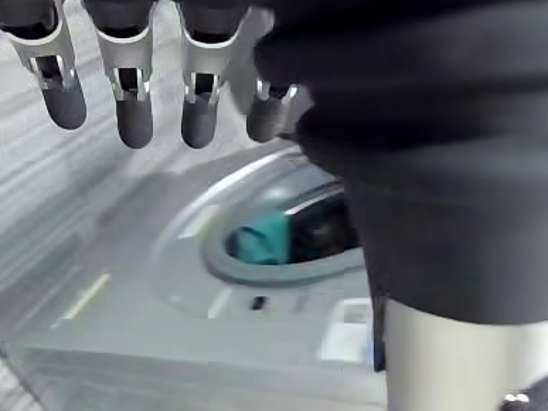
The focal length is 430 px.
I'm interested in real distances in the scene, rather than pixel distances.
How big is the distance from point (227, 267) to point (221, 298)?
62mm

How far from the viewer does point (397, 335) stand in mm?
85

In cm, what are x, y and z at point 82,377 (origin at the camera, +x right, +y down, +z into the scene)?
(-25.6, 23.0, 54.8)

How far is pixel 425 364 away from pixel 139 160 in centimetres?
82.4

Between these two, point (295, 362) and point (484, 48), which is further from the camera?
point (295, 362)

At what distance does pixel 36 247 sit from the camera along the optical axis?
2.085 feet

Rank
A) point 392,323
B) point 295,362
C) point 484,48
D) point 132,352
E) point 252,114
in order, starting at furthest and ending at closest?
point 132,352 → point 295,362 → point 252,114 → point 392,323 → point 484,48

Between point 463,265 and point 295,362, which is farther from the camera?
point 295,362

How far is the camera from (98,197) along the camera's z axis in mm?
747

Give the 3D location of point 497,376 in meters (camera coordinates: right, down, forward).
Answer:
(0.037, 0.028, 0.078)

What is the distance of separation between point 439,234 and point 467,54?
0.083 feet

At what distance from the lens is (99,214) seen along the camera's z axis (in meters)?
0.741

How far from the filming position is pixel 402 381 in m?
0.091

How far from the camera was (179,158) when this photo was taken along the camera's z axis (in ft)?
3.061

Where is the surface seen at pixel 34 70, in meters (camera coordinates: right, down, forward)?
(-0.081, -0.046, 0.134)

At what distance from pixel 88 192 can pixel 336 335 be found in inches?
21.68

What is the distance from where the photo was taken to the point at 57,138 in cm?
69.9

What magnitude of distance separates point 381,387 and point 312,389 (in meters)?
0.059

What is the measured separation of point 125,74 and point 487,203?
5.31 inches

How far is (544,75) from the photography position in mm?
51

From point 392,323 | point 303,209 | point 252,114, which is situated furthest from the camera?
point 303,209

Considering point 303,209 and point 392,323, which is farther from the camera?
point 303,209

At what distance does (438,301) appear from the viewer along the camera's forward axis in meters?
0.073
